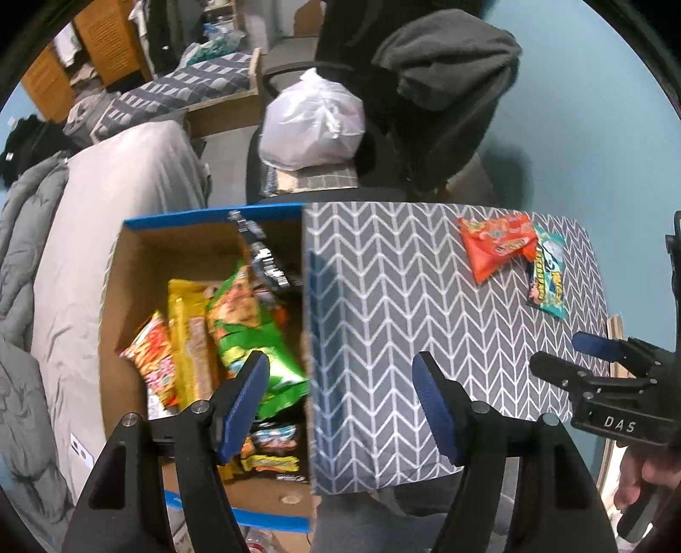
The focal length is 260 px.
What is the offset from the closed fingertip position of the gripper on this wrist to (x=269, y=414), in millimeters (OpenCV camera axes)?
(-62, 80, 77)

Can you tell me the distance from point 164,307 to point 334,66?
0.769 m

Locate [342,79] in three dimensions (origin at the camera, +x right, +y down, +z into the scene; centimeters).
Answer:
(1.0, -63.3, 61.6)

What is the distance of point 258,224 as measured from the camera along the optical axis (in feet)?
0.821

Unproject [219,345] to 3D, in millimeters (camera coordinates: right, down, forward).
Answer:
(-96, 47, 190)

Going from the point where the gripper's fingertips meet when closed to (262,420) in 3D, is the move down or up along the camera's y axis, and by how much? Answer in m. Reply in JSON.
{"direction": "down", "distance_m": 0.098}

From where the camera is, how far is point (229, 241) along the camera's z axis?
28.4cm

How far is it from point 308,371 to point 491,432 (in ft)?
0.477

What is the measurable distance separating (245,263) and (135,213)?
2.400 feet

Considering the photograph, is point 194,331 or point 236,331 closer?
point 236,331

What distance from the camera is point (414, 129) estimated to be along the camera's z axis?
50.4 cm

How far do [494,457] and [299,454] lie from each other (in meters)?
0.236

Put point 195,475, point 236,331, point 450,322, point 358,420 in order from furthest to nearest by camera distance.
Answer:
point 450,322 > point 358,420 > point 236,331 > point 195,475

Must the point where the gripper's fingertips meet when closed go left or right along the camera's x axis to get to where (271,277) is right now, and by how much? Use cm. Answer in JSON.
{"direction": "left", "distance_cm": 5.5}

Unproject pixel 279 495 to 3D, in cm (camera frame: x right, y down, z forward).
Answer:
(-6.4, 22.5, 20.9)

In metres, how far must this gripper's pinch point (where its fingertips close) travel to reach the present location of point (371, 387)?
0.184

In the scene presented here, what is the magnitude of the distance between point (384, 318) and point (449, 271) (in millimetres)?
116

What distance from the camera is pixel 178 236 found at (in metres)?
0.259

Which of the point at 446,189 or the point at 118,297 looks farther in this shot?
the point at 446,189

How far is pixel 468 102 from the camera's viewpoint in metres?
0.325

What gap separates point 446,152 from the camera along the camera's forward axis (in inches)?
15.66

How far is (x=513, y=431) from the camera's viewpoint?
0.064 m

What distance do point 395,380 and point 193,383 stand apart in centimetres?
22.4

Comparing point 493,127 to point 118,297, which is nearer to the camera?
point 118,297

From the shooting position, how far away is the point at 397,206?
0.358 meters

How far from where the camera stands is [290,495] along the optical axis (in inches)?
8.33

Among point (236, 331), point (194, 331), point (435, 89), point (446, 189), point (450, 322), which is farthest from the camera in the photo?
point (446, 189)
